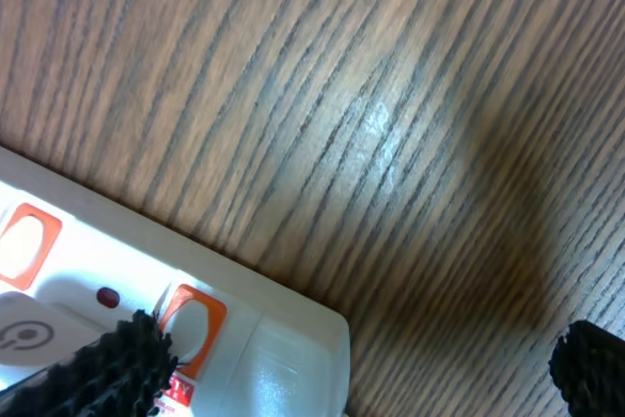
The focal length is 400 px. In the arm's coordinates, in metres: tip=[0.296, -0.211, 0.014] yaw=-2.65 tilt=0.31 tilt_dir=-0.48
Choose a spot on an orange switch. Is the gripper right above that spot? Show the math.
Orange switch: at (28, 236)
Spot straight below the gripper: (386, 299)
Gap right in the picture ≈ -0.099 m
Gap up in the picture ≈ 0.019 m
Picture right, in the arm's axes = (cos(yaw), sin(yaw)) = (cos(-2.65), sin(-2.65)) = (-0.882, -0.472)
Picture up, in the arm's axes = (-sin(yaw), cos(yaw)) = (0.472, -0.882)
Move = gap right * picture right + gap up * picture up = -0.099 * (-0.882, -0.472) + 0.019 * (0.472, -0.882) = (0.096, 0.030) m
Goal = tip + move = (0.296, -0.211) + (0.096, 0.030) = (0.392, -0.181) m
Length of the move = sqrt(0.096^2 + 0.030^2) = 0.101 m
Lined up (within 0.02 m)? 0.101 >= 0.02, so no
